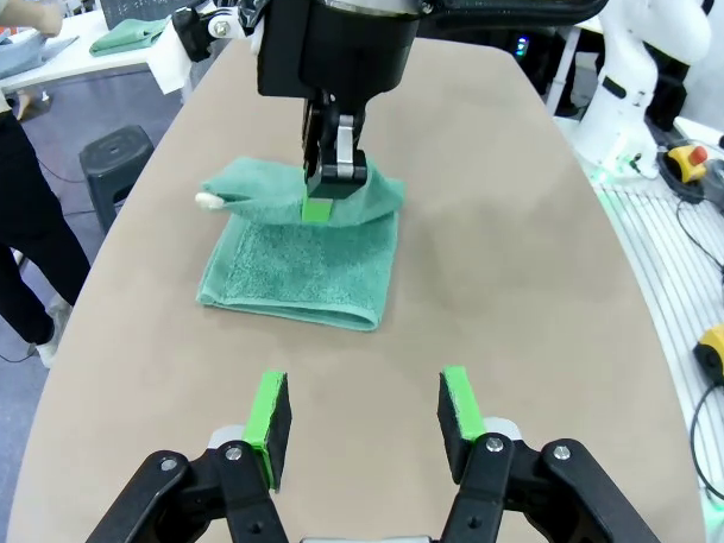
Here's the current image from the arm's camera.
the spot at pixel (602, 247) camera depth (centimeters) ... 45
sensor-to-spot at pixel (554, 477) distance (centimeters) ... 9
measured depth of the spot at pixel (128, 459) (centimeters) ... 28
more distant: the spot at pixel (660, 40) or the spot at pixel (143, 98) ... spot at pixel (143, 98)
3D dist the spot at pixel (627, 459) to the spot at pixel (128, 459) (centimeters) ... 41
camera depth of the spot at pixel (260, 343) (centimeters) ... 36
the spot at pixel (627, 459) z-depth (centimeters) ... 29
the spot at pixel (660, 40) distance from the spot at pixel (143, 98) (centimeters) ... 274
